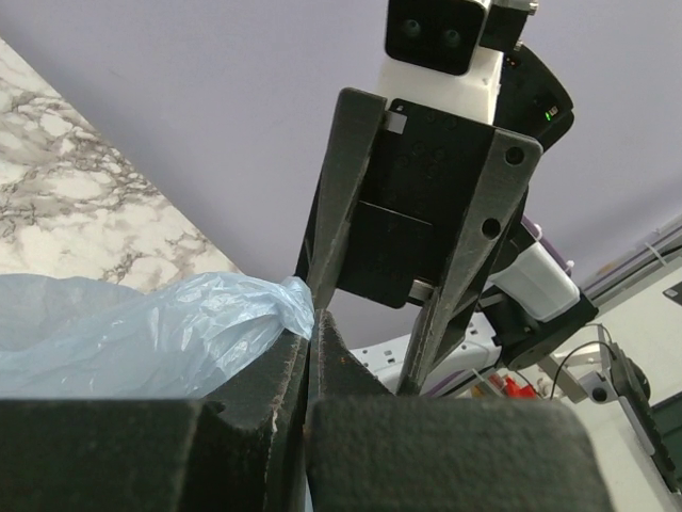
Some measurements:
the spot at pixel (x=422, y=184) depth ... 21.8 centimetres
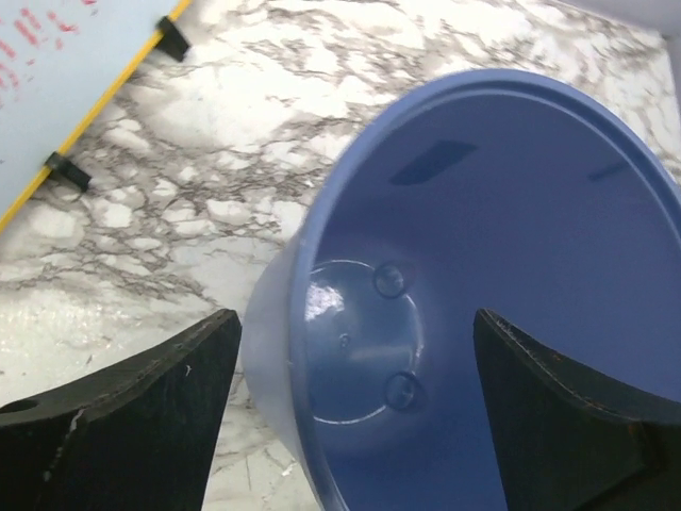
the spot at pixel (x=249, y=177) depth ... 44.1 centimetres
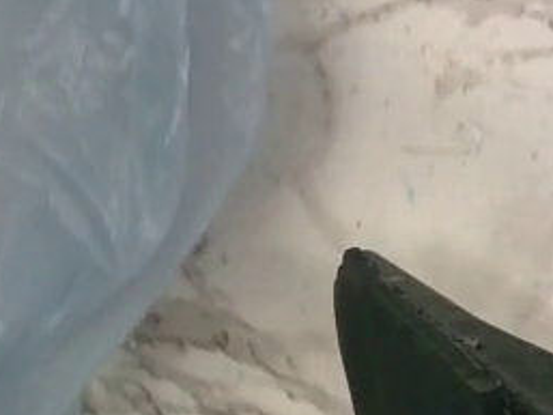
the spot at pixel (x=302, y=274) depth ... 26.5 centimetres
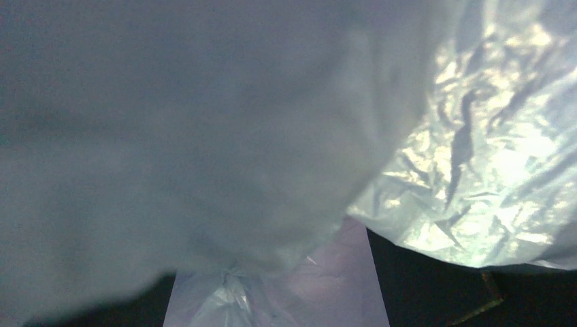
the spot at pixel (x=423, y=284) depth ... 8.7 centimetres
